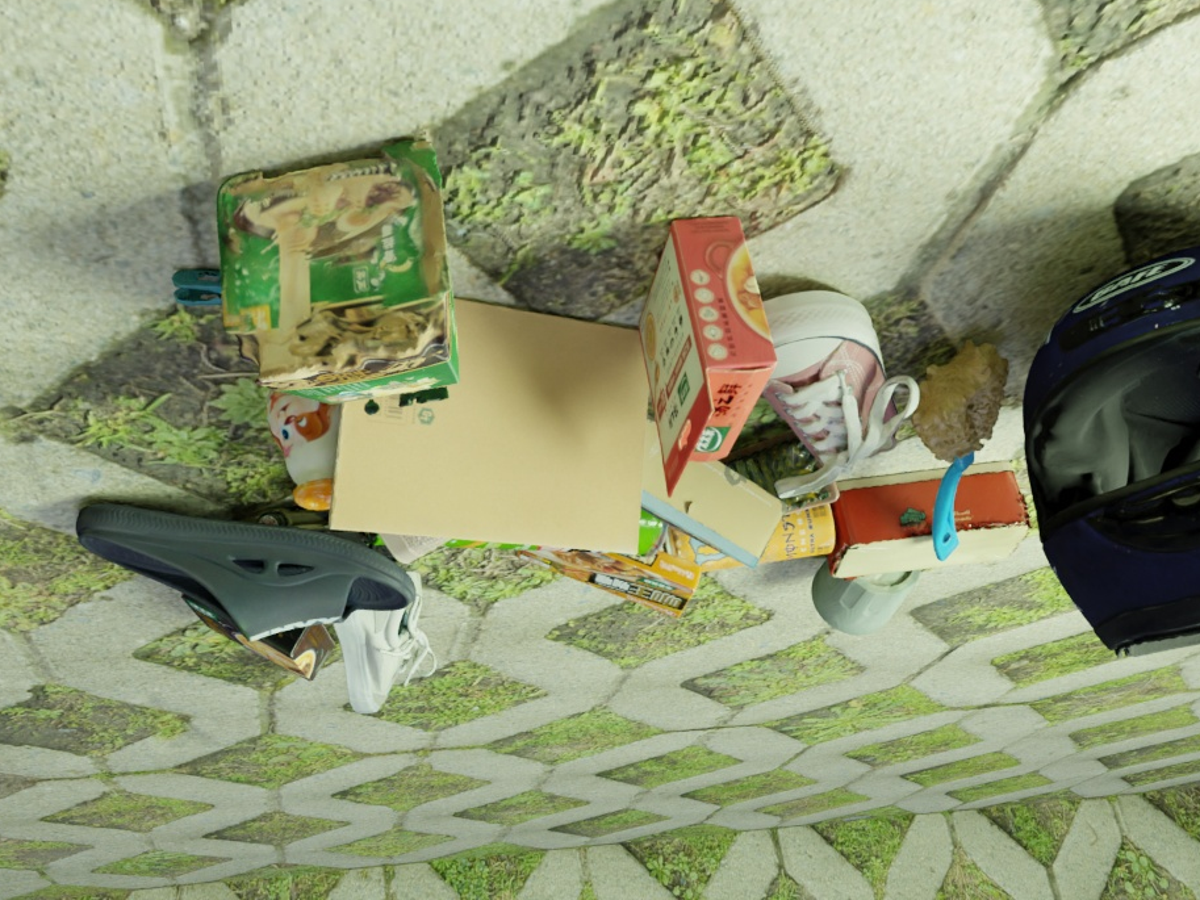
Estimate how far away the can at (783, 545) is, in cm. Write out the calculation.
Edges: (694, 556), (835, 527)
Actual size across the line of sight ≈ 12.6 cm
Size in pixels = √((835 - 694)² + (556 - 527)²) = 144 px
Focal length ≈ 1210 px
Distance from the camera = focal length · actual size / size in pixels = 1210 · 12.6 / 144 = 105.9 cm
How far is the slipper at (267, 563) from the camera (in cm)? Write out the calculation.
Edges: (80, 544), (414, 589)
Actual size across the line of sight ≈ 25.9 cm
Size in pixels = √((414 - 80)² + (589 - 544)²) = 337 px
Distance from the camera = focal length · actual size / size in pixels = 1210 · 25.9 / 337 = 93.0 cm
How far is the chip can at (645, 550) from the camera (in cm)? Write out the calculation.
Edges: (375, 539), (665, 535)
Actual size across the line of sight ≈ 22.5 cm
Size in pixels = √((665 - 375)² + (539 - 535)²) = 290 px
Distance from the camera = focal length · actual size / size in pixels = 1210 · 22.5 / 290 = 93.9 cm
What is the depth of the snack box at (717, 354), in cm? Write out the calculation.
Edges: (692, 218), (722, 459)
Actual size across the line of sight ≈ 14.4 cm
Size in pixels = √((722 - 692)² + (459 - 218)²) = 243 px
Distance from the camera = focal length · actual size / size in pixels = 1210 · 14.4 / 243 = 71.7 cm
